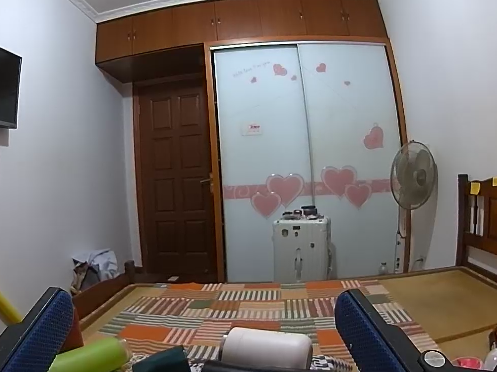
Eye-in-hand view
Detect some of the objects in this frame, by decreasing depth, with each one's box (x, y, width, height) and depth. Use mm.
1. brown wooden door: [134, 78, 83, 203]; 3018 mm
2. brown wooden door: [96, 17, 36, 45]; 2425 mm
3. brown wooden door: [132, 9, 45, 45]; 2355 mm
4. brown wooden door: [172, 2, 46, 44]; 2285 mm
5. white suitcase: [273, 216, 58, 67]; 1890 mm
6. electric fan: [390, 141, 47, 69]; 1577 mm
7. white cylindrical bottle: [218, 327, 95, 42]; 438 mm

